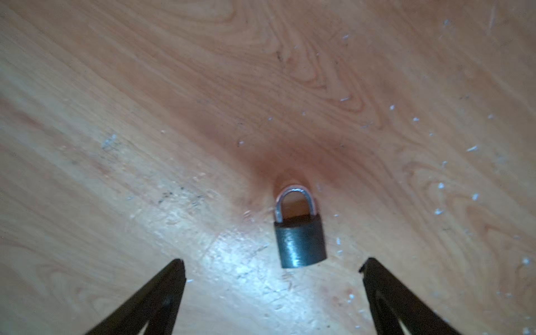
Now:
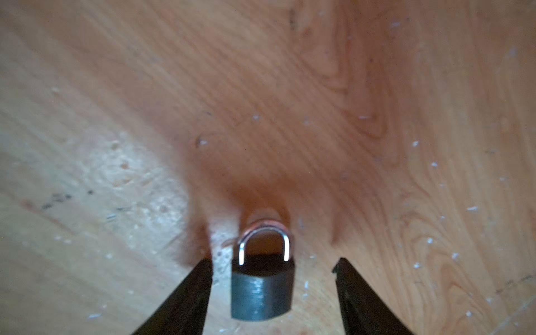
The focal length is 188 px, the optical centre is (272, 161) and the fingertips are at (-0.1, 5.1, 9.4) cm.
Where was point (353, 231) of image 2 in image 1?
[364, 187]
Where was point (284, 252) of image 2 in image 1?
[310, 209]
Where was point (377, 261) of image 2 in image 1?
[396, 212]
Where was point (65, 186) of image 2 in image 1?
[169, 187]
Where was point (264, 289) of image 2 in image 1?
[299, 237]
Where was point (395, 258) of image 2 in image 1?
[412, 207]
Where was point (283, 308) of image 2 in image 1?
[320, 254]
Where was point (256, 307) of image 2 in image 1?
[297, 253]
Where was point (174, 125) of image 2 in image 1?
[223, 136]
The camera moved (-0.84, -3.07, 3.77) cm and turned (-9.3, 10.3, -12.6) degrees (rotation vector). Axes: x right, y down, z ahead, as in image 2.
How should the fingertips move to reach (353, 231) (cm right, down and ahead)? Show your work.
In image 1: (364, 187)
Lens distortion: small
Without the rotation = (364, 187) rotated by (9.3, -10.3, 12.6) degrees = (320, 170)
Parallax in y = 170 - 231 = -61 px
Pixels from centre = 170 - 161 = 9 px
Depth = (focal length * move down - pixels from centre * move ahead) / parallax = (188 * (-3.07) - 9 * 3.77) / (-61) = (-577.16 - 33.93) / (-61) = -611.09 / (-61) = 10.0 cm
Right of the camera: about 4.3 cm
Down from the camera: about 3.5 cm
Offset = (right, down, depth) - fingertips = (4.3, 3.5, 10.0) - (-0.1, 5.1, 9.4) = (4.4, -1.6, 0.6) cm
Between the fingers? maybe
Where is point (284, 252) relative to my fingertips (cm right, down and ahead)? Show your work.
In image 1: (310, 209)
Lens distortion: small
Without the rotation = (310, 209) rotated by (9.3, -10.3, 12.6) degrees = (268, 180)
Parallax in y = 180 - 252 = -72 px
Pixels from centre = 180 - 161 = 19 px
Depth = (focal length * move down - pixels from centre * move ahead) / parallax = (188 * (-3.07) - 19 * 3.77) / (-72) = (-577.16 - 71.63) / (-72) = -648.79 / (-72) = 9.0 cm
Right of the camera: about 0.6 cm
Down from the camera: about 4.1 cm
Offset = (right, down, depth) - fingertips = (0.6, 4.1, 9.0) - (-0.1, 5.1, 9.4) = (0.7, -1.0, -0.4) cm
Between the fingers? maybe
